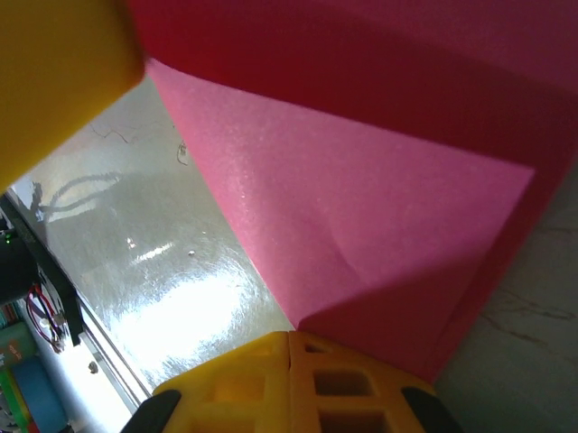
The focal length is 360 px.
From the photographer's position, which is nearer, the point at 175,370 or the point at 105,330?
the point at 175,370

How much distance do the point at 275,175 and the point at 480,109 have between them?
40 millimetres

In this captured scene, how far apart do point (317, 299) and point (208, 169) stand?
1.71 inches

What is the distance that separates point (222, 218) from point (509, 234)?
0.229 feet

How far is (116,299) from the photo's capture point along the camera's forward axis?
20.0cm

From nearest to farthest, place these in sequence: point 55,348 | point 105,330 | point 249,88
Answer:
point 249,88, point 105,330, point 55,348

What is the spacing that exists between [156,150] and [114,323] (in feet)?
0.505

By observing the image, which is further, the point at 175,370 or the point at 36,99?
the point at 175,370

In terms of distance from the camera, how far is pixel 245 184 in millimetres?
83

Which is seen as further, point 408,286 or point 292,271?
point 292,271

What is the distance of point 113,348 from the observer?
0.245 meters

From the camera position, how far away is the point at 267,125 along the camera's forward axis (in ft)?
0.232

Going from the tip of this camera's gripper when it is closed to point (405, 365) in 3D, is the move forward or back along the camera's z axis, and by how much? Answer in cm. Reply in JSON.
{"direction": "back", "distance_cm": 2.5}

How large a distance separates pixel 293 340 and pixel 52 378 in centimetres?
75.8

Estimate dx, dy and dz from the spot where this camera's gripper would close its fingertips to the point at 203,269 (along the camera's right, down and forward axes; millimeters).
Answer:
(-28, -18, 23)

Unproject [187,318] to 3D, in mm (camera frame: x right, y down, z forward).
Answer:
(-38, 40, 139)

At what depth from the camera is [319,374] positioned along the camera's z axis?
2.80 inches

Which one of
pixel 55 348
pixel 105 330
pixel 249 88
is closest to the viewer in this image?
pixel 249 88

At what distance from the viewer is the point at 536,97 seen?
41 mm

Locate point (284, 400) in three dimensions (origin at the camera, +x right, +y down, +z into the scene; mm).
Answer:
(0, 31, 60)

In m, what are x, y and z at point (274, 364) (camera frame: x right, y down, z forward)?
(-0.002, 0.030, 0.073)

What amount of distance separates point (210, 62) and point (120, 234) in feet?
0.371

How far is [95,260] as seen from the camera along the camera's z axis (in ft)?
0.672

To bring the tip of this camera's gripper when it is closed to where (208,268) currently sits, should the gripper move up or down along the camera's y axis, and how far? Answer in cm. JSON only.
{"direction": "up", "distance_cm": 1.9}

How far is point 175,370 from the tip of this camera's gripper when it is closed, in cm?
10.0

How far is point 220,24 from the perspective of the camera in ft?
0.226

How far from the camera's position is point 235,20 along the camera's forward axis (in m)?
0.066
